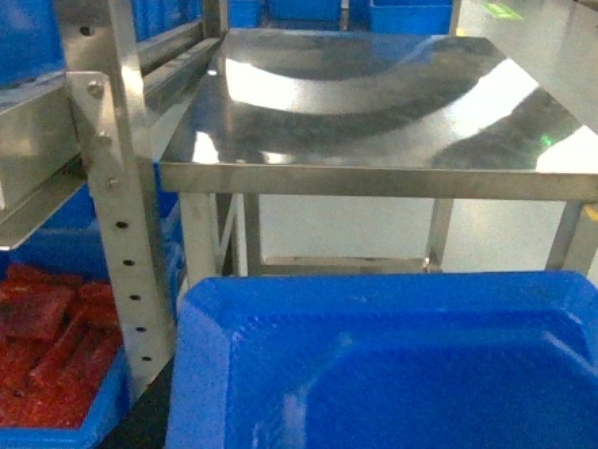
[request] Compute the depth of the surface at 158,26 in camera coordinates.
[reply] Around 93.5 cm.
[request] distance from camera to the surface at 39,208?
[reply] Around 46.8 cm.
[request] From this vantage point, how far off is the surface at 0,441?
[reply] Around 63.4 cm.
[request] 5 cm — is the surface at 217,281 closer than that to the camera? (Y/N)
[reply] N.
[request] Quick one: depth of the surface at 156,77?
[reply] Around 69.8 cm.
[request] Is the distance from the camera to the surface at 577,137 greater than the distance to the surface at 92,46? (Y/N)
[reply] Y.
